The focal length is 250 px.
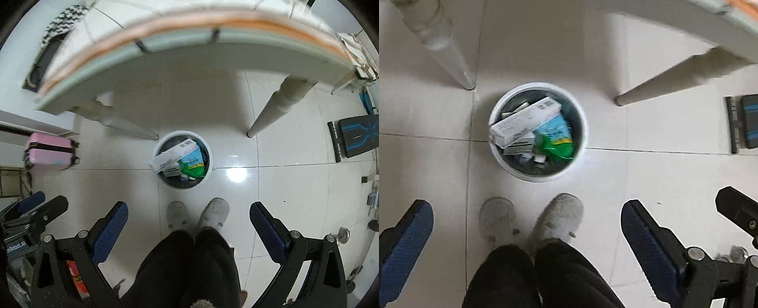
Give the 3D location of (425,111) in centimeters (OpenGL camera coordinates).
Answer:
(-49.5, 14.5, -74.9)

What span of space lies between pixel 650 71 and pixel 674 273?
3.429 feet

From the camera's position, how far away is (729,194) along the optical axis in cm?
14.0

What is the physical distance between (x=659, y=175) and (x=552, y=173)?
0.57 meters

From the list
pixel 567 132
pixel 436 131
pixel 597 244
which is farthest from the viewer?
pixel 597 244

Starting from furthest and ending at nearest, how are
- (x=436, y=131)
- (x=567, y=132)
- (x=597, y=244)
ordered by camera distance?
(x=597, y=244)
(x=436, y=131)
(x=567, y=132)

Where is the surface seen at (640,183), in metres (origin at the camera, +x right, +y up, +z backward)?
(0.296, -0.122, -0.977)

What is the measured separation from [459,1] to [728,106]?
4.608 feet

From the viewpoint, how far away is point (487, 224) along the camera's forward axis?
781mm

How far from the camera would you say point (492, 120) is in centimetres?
57.6

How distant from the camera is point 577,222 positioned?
0.86 metres

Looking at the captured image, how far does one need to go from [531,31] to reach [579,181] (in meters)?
0.59

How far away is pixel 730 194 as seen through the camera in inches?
5.48

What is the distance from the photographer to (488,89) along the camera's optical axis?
0.81 meters

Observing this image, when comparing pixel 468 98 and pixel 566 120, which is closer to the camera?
pixel 566 120

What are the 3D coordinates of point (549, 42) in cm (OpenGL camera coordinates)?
(-6.3, 41.7, -86.7)

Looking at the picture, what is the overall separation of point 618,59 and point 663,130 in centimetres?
35.2

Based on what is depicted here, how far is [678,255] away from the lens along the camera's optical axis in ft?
0.28

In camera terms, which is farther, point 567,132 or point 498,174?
point 498,174

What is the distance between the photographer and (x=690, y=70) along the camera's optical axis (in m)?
0.51

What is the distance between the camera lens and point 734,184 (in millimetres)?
1166

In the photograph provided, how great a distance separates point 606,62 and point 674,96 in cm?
35.9

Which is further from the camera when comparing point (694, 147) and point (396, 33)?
point (694, 147)
